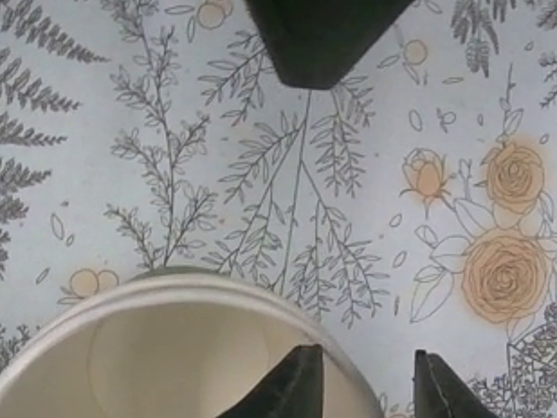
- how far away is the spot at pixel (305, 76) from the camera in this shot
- 131 mm
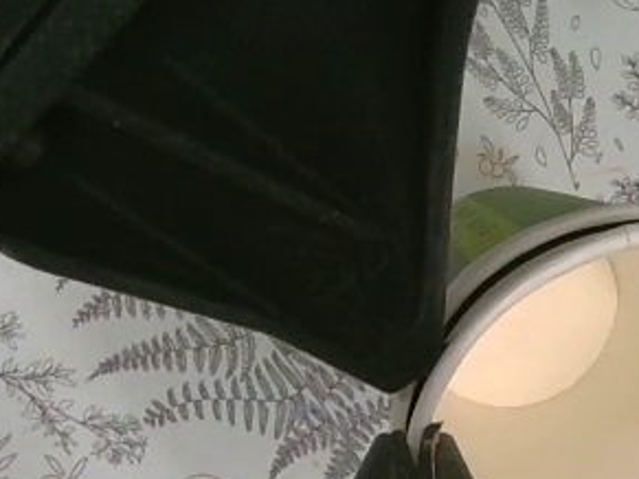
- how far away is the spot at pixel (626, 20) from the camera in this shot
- 285 mm
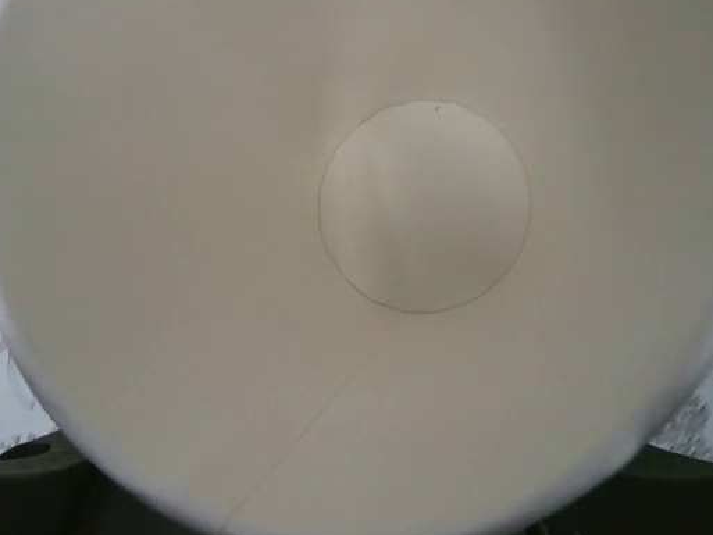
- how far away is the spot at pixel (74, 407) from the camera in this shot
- 62 mm
